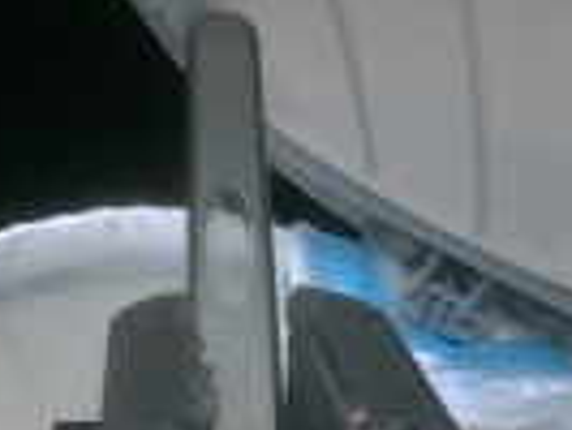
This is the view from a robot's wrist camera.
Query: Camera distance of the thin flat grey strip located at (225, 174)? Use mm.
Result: About 108 mm.
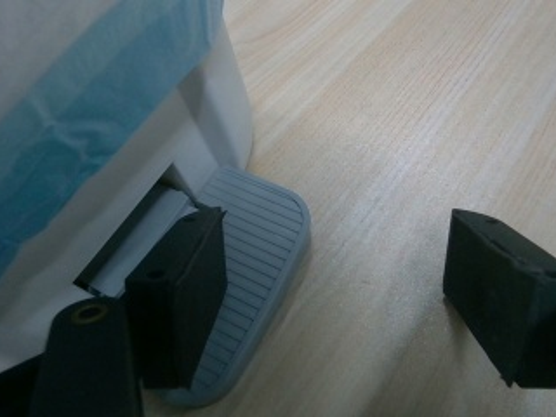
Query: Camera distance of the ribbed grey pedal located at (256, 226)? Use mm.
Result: About 119 mm.
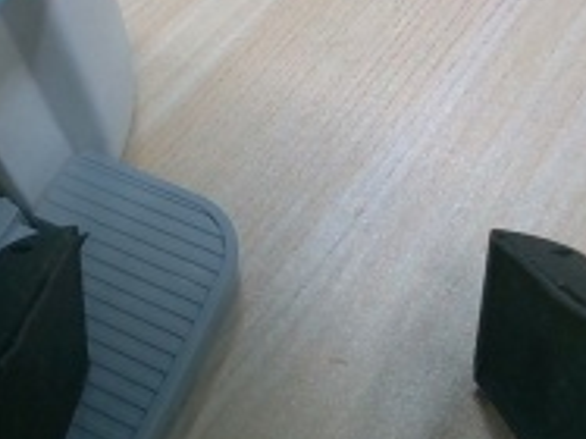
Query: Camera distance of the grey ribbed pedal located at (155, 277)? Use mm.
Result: About 115 mm.
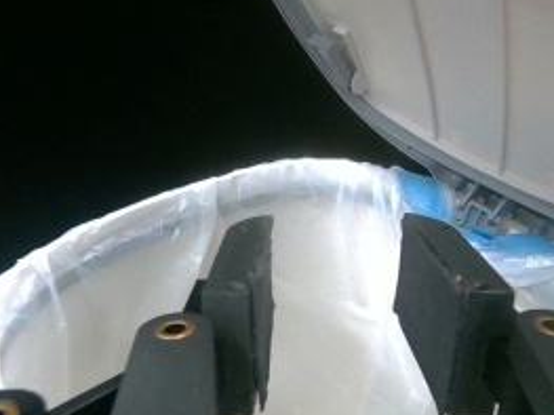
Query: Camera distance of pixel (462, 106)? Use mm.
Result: About 172 mm.
